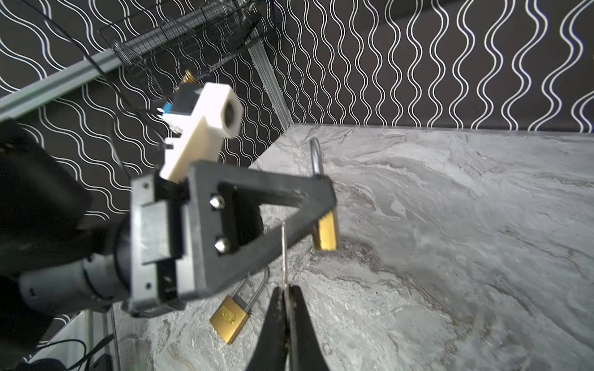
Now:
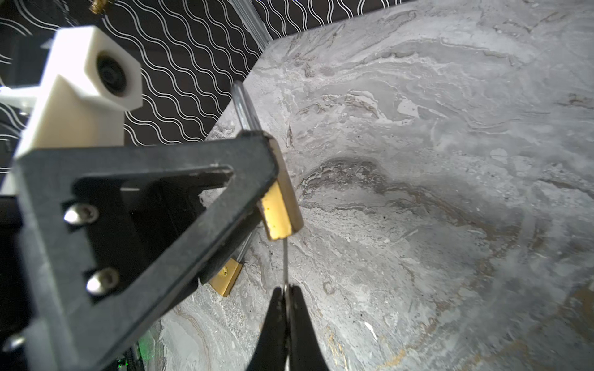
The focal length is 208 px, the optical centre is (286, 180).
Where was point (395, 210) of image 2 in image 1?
[385, 288]
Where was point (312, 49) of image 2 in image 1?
[326, 141]
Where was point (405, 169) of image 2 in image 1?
[394, 256]
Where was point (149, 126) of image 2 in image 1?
hidden
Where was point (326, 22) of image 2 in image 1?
[338, 123]
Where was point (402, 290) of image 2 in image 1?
[388, 358]
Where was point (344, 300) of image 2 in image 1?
[340, 362]
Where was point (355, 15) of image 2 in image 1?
[362, 125]
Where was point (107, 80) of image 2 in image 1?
moved
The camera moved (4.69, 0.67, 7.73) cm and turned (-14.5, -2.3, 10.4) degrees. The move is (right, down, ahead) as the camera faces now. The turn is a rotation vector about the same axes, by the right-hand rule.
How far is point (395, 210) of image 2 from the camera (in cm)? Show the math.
In image 1: (385, 288)
Lens distortion: small
With the camera's turn undone = (385, 288) rotated by (14.5, 2.3, -10.4) degrees = (399, 211)
Disparity in x = 399 - 395 = 4 px, too small to triangulate
Depth by eye ≈ 22.5 cm
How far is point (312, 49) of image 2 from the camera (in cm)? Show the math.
In image 1: (326, 141)
Lens distortion: small, but non-square pixels can throw off triangulation
Depth by eye ≈ 47.5 cm
